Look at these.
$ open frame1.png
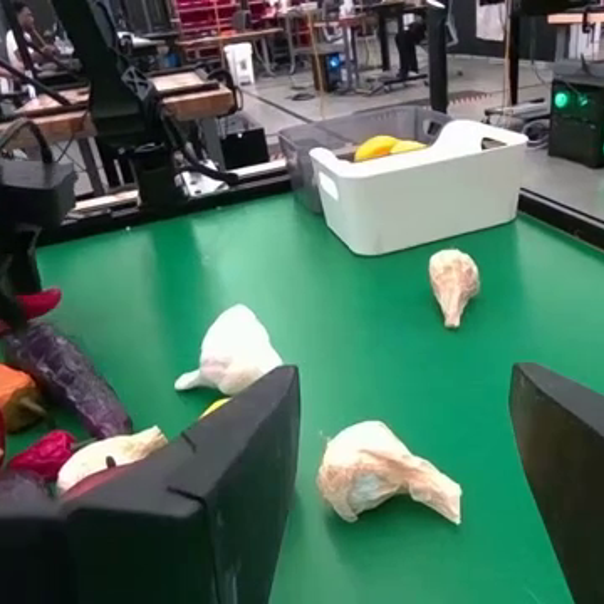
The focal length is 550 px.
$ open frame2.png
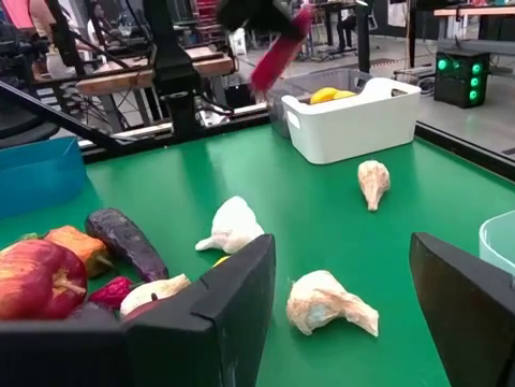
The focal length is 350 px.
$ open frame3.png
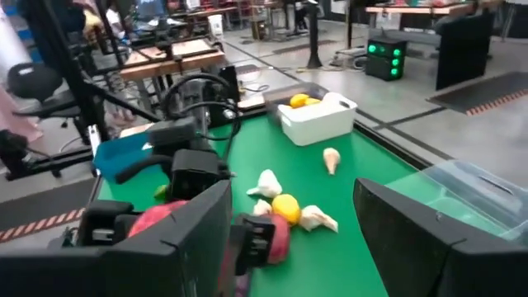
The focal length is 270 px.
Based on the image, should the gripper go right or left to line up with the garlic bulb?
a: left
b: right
b: right
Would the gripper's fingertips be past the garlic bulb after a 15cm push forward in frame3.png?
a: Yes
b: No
b: No
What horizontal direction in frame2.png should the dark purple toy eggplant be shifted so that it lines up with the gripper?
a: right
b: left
a: right
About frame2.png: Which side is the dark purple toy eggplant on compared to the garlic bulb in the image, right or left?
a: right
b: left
b: left
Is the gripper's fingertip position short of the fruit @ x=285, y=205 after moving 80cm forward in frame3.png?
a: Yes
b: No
b: No
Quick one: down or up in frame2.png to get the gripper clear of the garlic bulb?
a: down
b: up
b: up
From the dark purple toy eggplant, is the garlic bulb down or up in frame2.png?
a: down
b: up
a: down
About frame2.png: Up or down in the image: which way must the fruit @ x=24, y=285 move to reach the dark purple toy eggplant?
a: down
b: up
b: up
